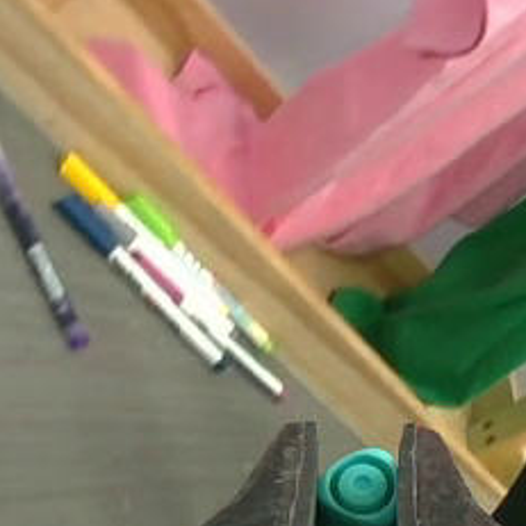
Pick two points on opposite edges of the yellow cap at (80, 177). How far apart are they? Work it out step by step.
Real size: about 3.9 cm
Edges: (63, 159), (111, 208)
Size in the image = sqrt((111 - 63)^2 + (208 - 159)^2) = 69 px
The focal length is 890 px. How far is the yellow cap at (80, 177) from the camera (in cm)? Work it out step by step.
Distance from the camera = focal length * real size / size in the image = 890 * 3.9 / 69 = 50.3 cm
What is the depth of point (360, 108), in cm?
54.6
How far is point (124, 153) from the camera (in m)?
0.539
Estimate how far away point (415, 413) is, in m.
0.660
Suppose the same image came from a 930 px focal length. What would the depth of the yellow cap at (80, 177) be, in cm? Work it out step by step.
Distance from the camera = focal length * real size / size in the image = 930 * 3.9 / 69 = 52.6 cm
